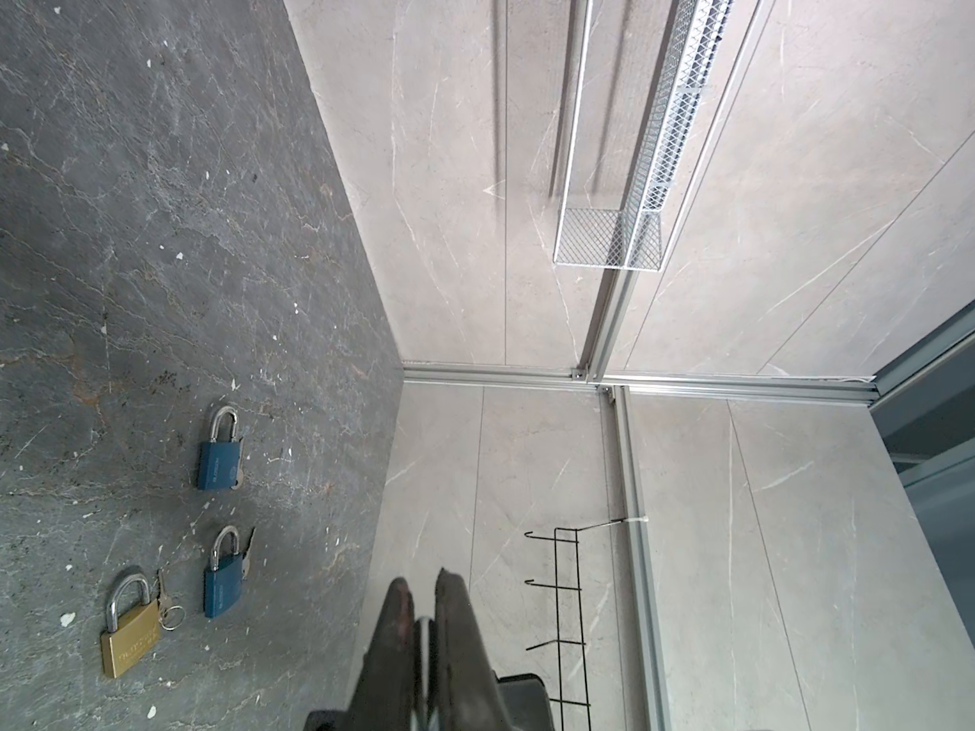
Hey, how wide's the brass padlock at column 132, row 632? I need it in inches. 1.3 inches.
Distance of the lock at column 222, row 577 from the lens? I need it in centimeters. 35.0 centimeters.
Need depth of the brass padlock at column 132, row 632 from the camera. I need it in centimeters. 27.0 centimeters.
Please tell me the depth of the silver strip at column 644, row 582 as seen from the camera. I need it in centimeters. 72.5 centimeters.
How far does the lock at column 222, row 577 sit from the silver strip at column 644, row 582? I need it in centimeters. 67.7 centimeters.
